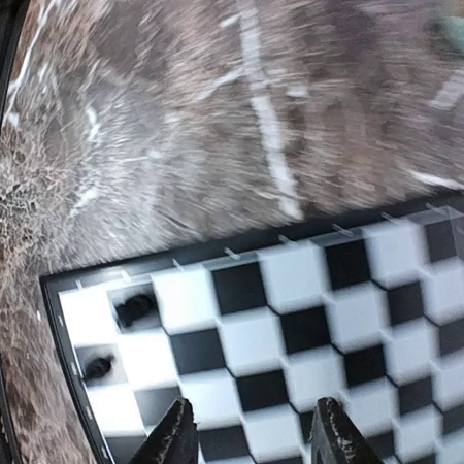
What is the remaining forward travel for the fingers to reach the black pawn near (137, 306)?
Approximately 9.5cm.
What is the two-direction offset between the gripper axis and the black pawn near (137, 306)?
Left: 6.8cm, down: 3.3cm.
